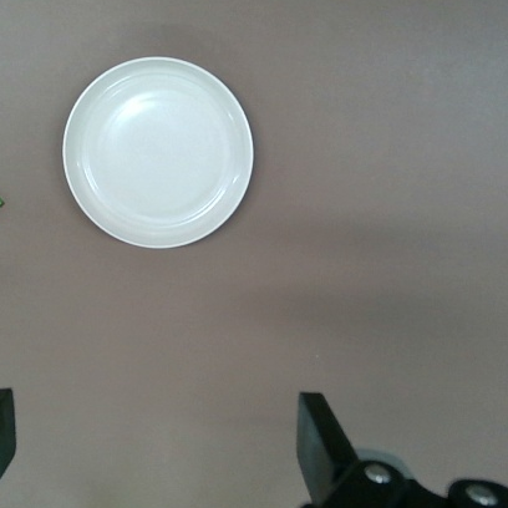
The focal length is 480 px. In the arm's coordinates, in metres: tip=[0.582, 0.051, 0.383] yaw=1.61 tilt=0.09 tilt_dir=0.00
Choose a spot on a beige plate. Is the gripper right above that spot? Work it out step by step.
Beige plate: at (158, 152)
Going straight down, the gripper lands at: (180, 210)
Error right in the image ≈ -0.022 m
Error up in the image ≈ 0.065 m
Image right, in the arm's axes = (cos(yaw), sin(yaw)) = (cos(1.61), sin(1.61)) = (-0.039, 0.999)
Image up, in the arm's axes = (-sin(yaw), cos(yaw)) = (-0.999, -0.039)
Move = error right × image right + error up × image up = -0.022 × (-0.039, 0.999) + 0.065 × (-0.999, -0.039) = (-0.064, -0.025) m
Target = tip + move = (0.582, 0.051) + (-0.064, -0.025) = (0.518, 0.026) m
Distance to move = √((-0.064)² + (-0.025)²) = 0.069 m
Lined up (within 0.02 m)? 0.069 ≥ 0.02, so no
